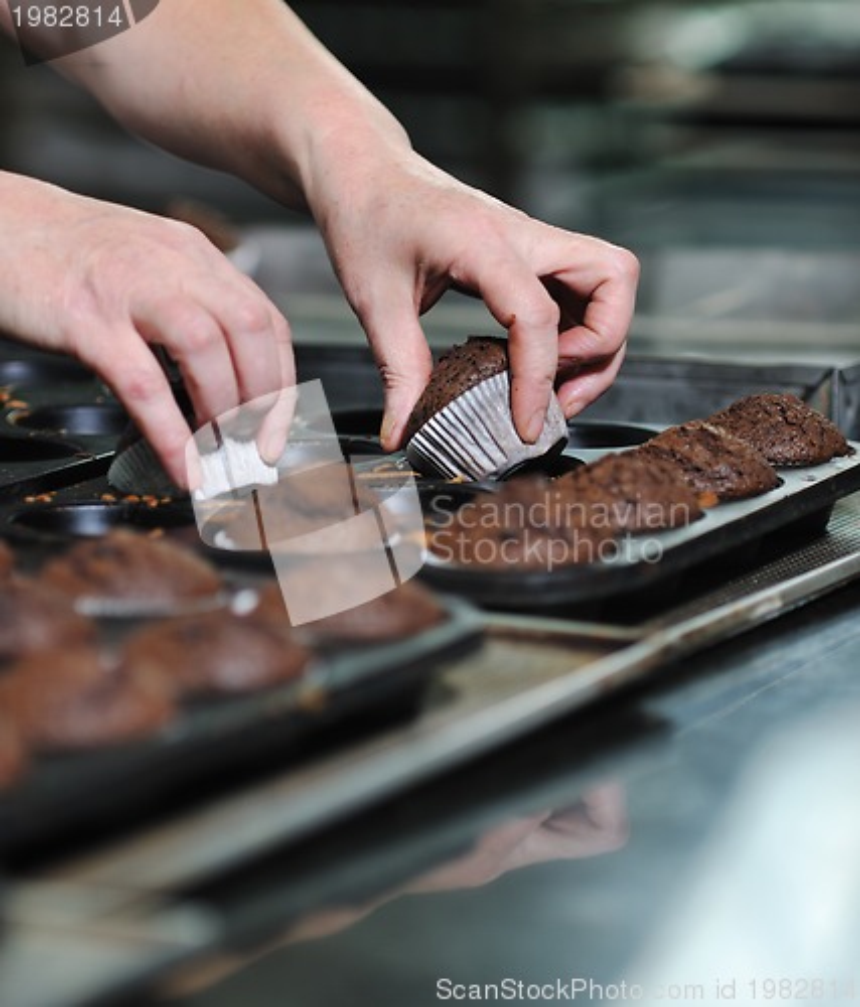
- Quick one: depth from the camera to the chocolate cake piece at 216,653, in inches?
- Depth: 34.7 inches.
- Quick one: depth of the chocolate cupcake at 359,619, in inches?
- Depth: 36.6 inches.
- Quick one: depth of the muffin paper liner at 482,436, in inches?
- Depth: 47.5 inches.
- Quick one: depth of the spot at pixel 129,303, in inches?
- Depth: 42.1 inches.
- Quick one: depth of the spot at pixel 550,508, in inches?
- Depth: 41.2 inches.
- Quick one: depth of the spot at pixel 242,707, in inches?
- Depth: 34.0 inches.
